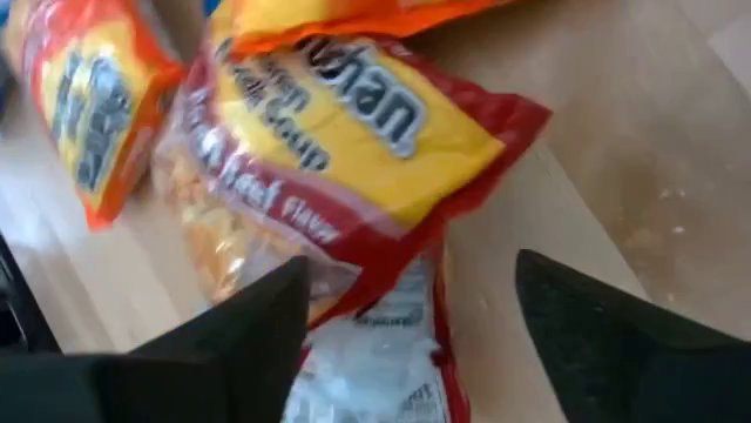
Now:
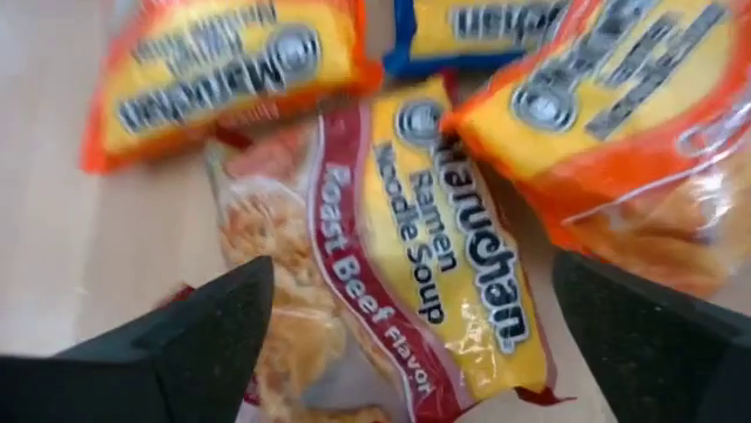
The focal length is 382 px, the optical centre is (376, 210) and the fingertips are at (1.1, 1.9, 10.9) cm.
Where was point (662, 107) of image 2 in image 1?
out of view
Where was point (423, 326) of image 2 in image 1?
[314, 178]
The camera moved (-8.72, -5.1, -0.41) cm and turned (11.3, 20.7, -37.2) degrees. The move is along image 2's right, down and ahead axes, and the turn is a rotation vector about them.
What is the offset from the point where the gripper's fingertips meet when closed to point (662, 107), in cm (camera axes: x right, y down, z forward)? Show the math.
Match in image 1: out of view, so can't triangulate
Estimated depth ≈ 13.1 cm
Right of the camera = (x - centre x) · depth / focal length = (662 - 376) · 13.1 / 382 = 9.8 cm
Down from the camera = (y - centre y) · depth / focal length = (107 - 210) · 13.1 / 382 = -3.5 cm
Offset = (right, down, depth) - fingertips = (9.8, -3.5, 13.1) - (1.1, 1.9, 10.9) = (8.7, -5.4, 2.2) cm
Would closing now pinch that exact spot? no
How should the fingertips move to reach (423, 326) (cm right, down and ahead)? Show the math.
Match in image 1: (314, 178)
Lens distortion: small
Without the rotation = (314, 178) rotated by (-11.3, -20.7, 37.2) degrees = (180, 168)
Shift in x = 180 - 423 = -243 px
Pixels from centre = 180 - 376 = -196 px
Depth = (focal length · move right - pixels from centre · move ahead) / shift = (382 · (-8.72) - (-196) · (-0.41)) / (-243) = (-3331.04 - 80.36) / (-243) = -3411.4 / (-243) = 14.0 cm
Right of the camera = (x - centre x) · depth / focal length = (423 - 376) · 14.0 / 382 = 1.7 cm
Down from the camera = (y - centre y) · depth / focal length = (326 - 210) · 14.0 / 382 = 4.3 cm
Offset = (right, down, depth) - fingertips = (1.7, 4.3, 14.0) - (1.1, 1.9, 10.9) = (0.6, 2.4, 3.1) cm
Would closing now pinch that exact spot? no
